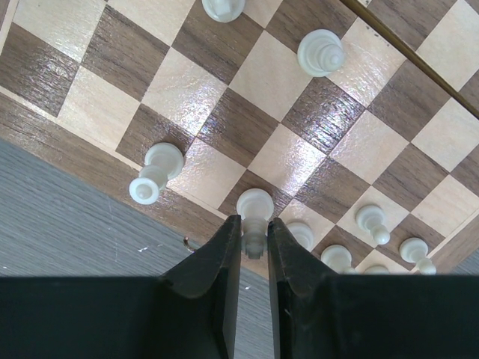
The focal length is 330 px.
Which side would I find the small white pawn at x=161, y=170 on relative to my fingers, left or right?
Left
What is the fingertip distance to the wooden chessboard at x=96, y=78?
9.9 cm
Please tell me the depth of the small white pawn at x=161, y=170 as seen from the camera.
14.4 cm
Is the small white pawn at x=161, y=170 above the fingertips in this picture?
Yes
